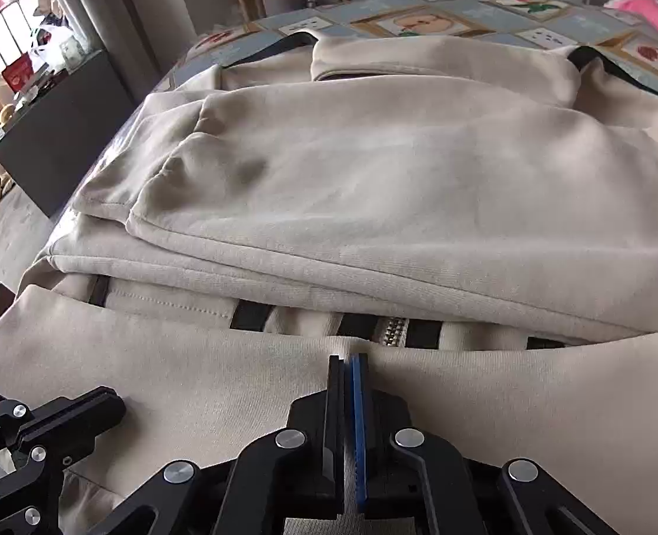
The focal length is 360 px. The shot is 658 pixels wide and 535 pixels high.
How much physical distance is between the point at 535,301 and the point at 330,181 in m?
0.107

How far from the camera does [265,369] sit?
4.84 inches

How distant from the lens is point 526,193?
0.141 meters

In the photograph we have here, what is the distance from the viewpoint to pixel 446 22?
0.293 metres

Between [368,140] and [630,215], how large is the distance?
0.137 metres

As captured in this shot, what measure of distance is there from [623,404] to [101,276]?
23.7 cm

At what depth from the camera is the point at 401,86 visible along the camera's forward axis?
18.4cm

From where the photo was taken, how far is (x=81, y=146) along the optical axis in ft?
3.370

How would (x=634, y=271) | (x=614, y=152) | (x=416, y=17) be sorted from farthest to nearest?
(x=416, y=17) > (x=614, y=152) > (x=634, y=271)

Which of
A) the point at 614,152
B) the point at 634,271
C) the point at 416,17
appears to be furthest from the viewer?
the point at 416,17

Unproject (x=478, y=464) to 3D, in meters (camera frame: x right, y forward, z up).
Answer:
(0.033, 0.066, -0.044)

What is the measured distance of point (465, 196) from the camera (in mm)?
145

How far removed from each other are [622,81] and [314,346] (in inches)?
10.67

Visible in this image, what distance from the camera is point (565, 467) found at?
8.1 cm

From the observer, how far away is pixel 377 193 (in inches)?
6.15

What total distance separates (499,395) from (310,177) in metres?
0.130

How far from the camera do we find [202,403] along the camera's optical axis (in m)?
0.120

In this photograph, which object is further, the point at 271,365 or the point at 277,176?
the point at 277,176

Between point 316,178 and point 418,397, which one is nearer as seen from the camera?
point 418,397

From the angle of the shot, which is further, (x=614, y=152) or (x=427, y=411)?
(x=614, y=152)

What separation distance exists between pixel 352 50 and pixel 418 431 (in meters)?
0.216

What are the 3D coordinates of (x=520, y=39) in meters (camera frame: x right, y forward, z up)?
(0.177, 0.256, 0.219)

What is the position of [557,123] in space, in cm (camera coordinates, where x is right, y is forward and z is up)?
(12.2, 15.5, 7.9)
